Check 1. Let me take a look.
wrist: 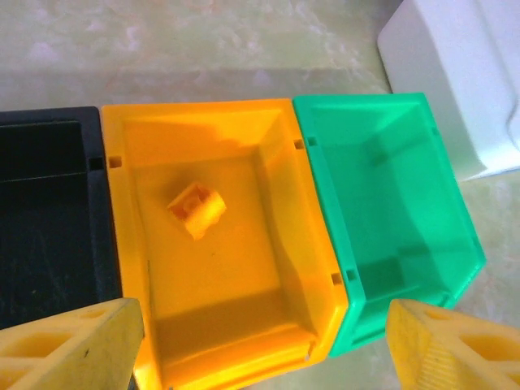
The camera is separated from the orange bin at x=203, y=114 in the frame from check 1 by 196 millimetres.
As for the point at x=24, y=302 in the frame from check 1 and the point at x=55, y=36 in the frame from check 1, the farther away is the point at x=55, y=36 in the frame from check 1.
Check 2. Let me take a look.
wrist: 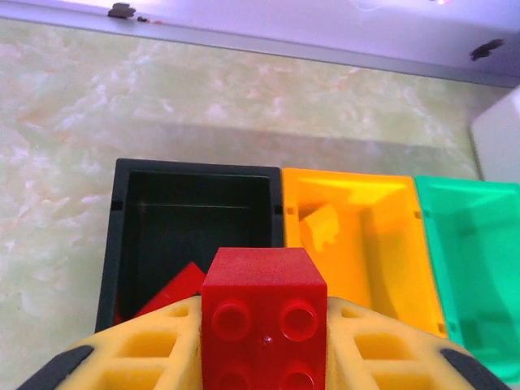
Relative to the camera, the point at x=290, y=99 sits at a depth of 369 millimetres.
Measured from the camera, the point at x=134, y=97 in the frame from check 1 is 267 millimetres away.
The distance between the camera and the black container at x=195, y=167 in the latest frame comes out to 234 millimetres.
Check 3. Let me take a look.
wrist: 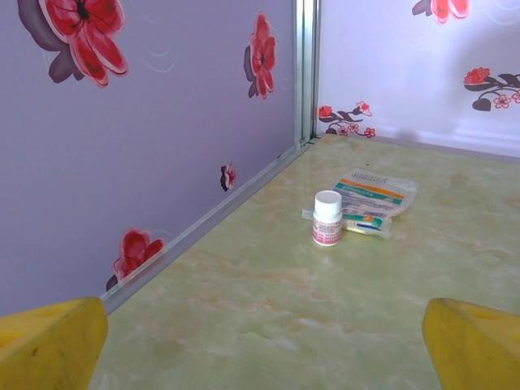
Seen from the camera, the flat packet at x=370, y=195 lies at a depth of 387 millimetres.
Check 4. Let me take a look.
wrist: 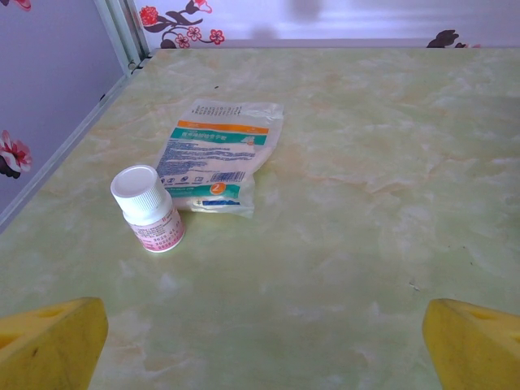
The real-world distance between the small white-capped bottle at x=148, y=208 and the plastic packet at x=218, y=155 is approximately 86 millimetres.
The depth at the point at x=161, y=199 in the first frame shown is 248 millimetres.
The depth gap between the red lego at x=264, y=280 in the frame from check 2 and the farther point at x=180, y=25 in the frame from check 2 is 298 millimetres.
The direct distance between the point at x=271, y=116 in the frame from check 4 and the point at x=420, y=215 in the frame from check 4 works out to 138 millimetres.
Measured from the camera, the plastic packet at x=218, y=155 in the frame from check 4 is 244 millimetres away.
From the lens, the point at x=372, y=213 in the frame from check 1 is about 305 millimetres away.
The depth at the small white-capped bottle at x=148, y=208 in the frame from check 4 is 171 millimetres.
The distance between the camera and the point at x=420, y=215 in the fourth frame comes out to 203 millimetres.
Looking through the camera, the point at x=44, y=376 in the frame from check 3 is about 68 millimetres away.
